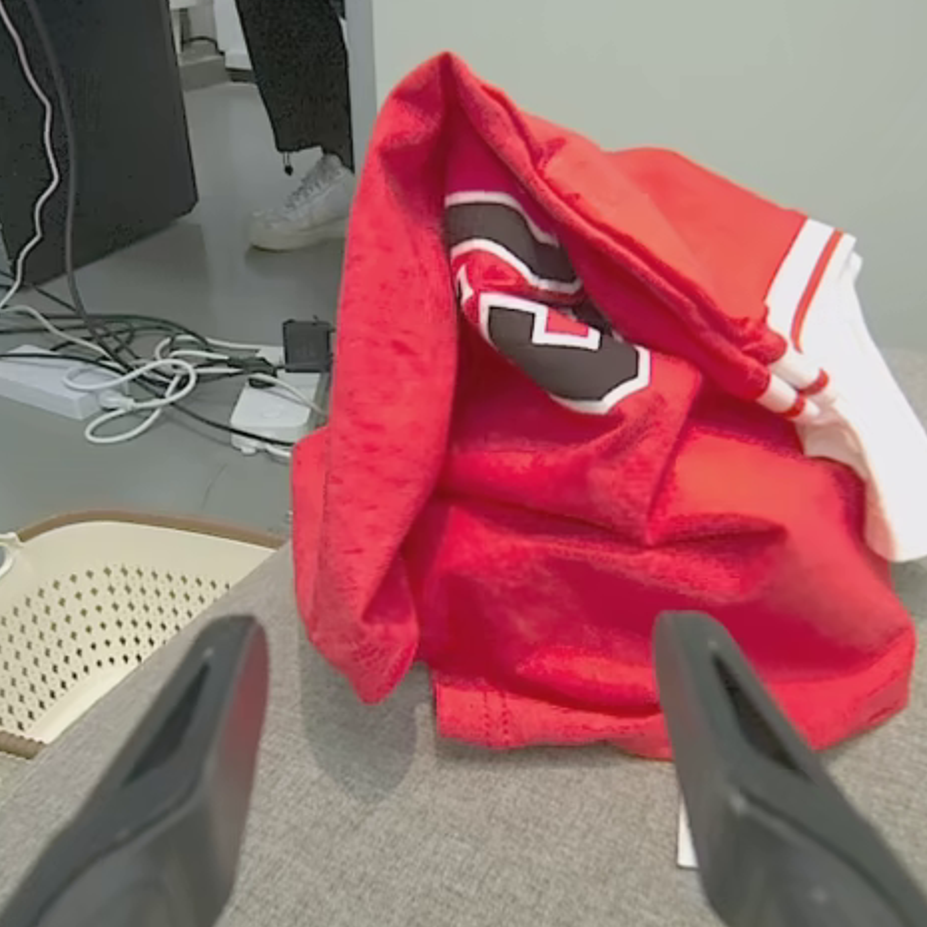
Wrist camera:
1. How wide is the garment at (605, 353) from the gripper's point of view, in meters?
roughly 0.150 meters
2. Tell me the distance from the camera to the garment at (605, 353). Answer in meters.
I'd say 0.235 meters.
